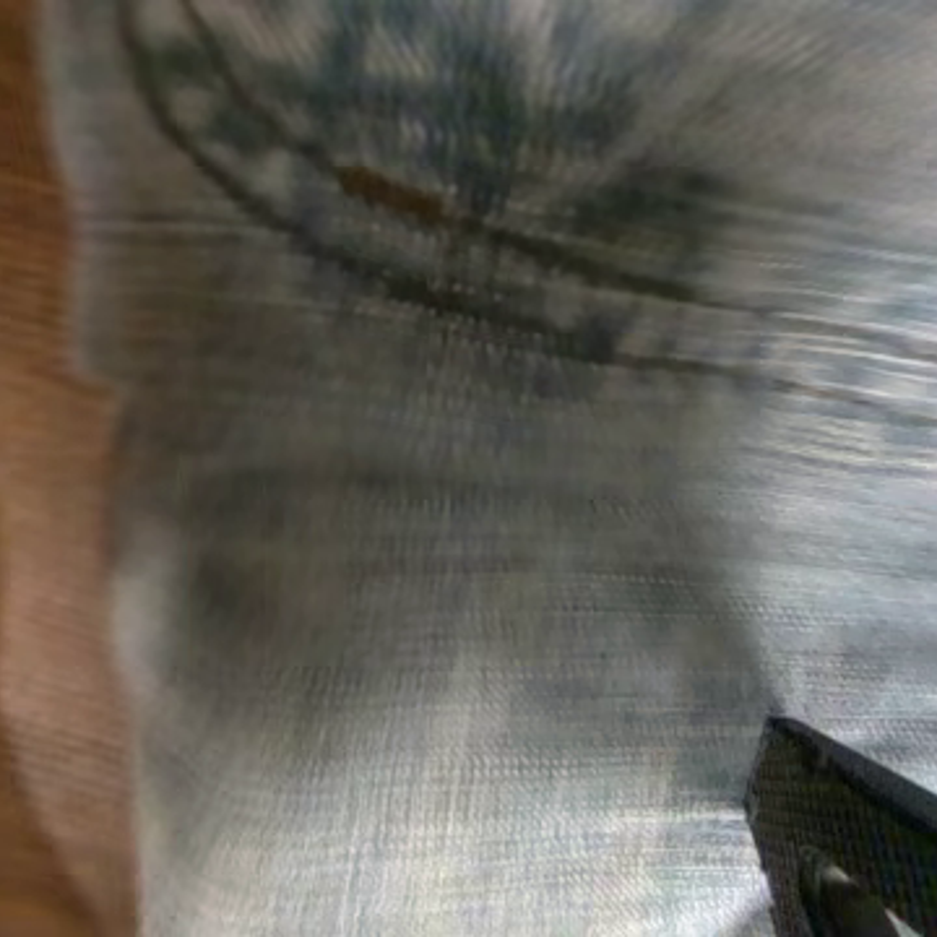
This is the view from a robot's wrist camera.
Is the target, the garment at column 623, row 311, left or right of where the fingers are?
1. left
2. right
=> 2
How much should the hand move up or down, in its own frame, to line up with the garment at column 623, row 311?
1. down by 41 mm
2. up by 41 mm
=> 2
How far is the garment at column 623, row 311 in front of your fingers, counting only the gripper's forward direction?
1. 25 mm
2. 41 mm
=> 2
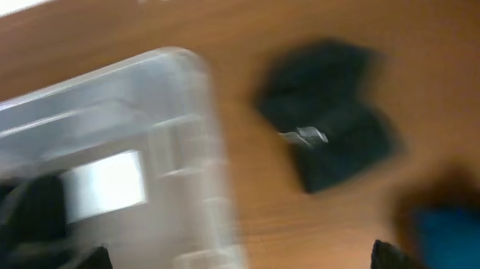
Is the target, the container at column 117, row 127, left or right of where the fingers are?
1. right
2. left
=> 2
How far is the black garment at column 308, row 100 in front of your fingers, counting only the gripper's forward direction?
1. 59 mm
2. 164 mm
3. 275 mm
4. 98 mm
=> 3
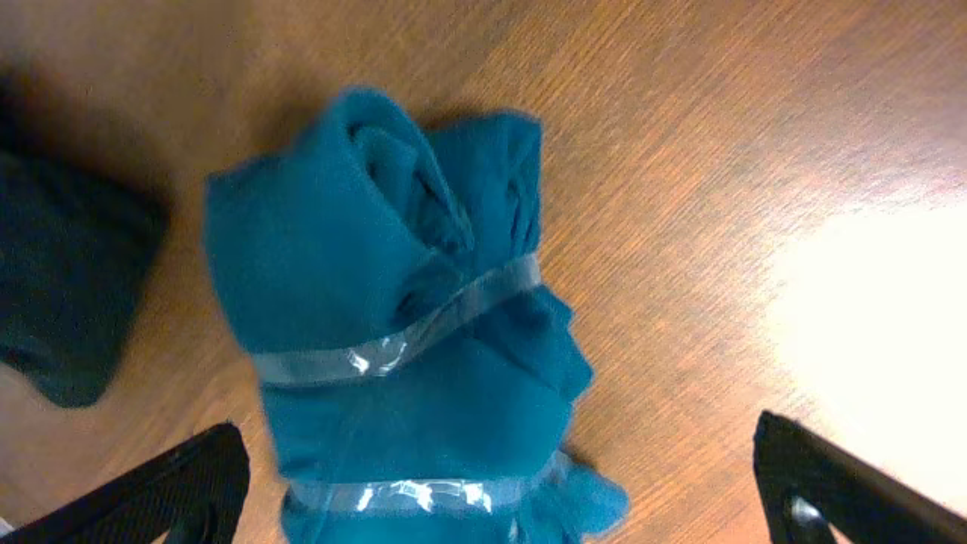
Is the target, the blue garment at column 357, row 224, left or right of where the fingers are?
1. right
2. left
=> 2
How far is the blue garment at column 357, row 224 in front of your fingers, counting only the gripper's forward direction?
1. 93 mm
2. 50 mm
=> 1
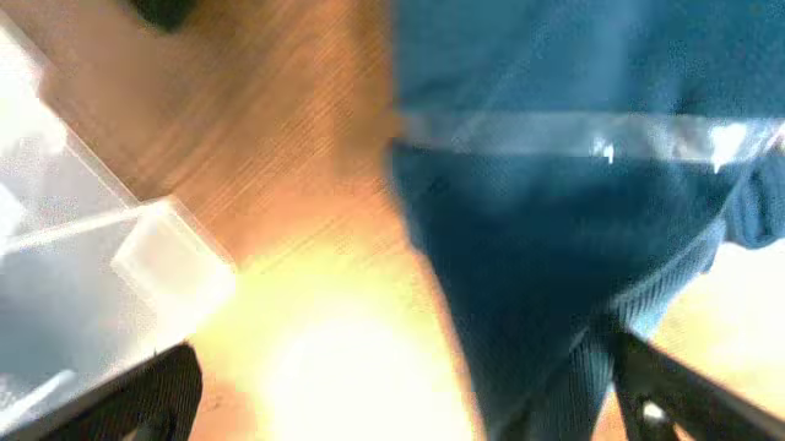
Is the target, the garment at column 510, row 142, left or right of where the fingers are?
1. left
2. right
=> 2
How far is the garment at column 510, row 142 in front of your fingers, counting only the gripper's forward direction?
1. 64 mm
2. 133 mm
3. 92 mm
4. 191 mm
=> 3
